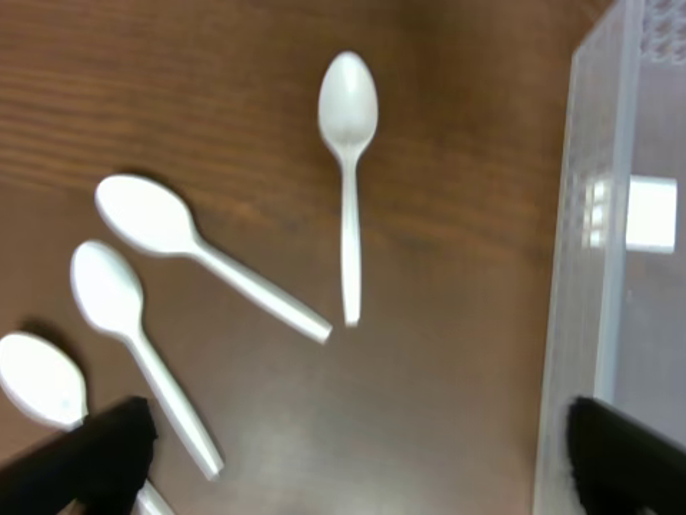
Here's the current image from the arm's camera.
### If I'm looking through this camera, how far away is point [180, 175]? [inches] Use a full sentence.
Point [180, 175] appears at a camera distance of 12.0in.

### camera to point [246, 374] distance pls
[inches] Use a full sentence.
Point [246, 374] sits 11.8in from the camera.

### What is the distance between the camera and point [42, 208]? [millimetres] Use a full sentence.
From where the picture was taken, point [42, 208] is about 304mm away.

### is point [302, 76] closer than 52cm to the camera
yes

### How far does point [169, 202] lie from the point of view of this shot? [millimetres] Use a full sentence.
The distance between the lens and point [169, 202] is 294mm.

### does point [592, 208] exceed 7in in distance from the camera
yes

